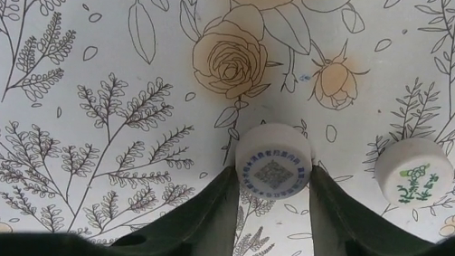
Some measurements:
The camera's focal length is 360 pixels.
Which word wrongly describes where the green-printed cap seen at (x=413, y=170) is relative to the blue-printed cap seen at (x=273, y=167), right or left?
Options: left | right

left

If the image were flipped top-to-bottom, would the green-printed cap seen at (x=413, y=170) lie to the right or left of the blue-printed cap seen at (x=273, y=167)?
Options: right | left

right

